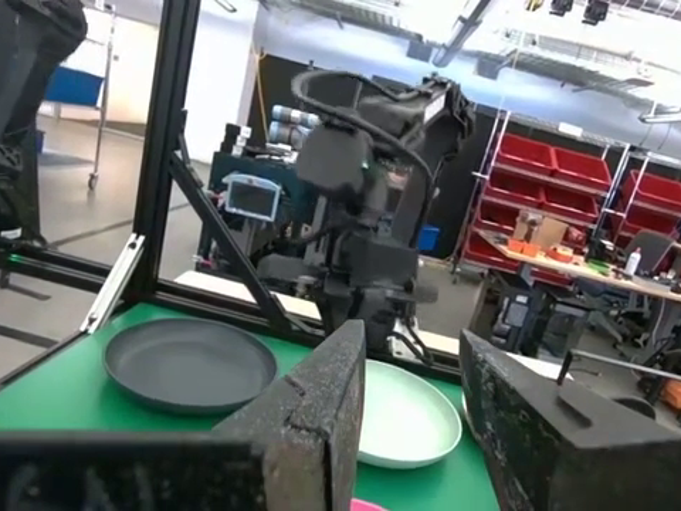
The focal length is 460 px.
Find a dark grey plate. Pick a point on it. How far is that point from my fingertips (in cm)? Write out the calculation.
Where the fingertips would meet: pixel (404, 336), depth ≈ 10.9 cm
Dark grey plate: pixel (190, 364), depth ≈ 54.0 cm
Ahead = object depth - fingertip depth = 54.0 - 10.9 = 43.1 cm
Right of the fingertips ≈ -21.1 cm
Down from the fingertips ≈ 10.7 cm
Straight-line distance = sqrt(ahead^2 + right^2 + down^2) = sqrt(43.1^2 + (-21.1)^2 + 10.7^2) = 49.2 cm
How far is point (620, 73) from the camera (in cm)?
425.2
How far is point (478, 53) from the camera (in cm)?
449.5
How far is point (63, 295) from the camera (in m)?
2.320
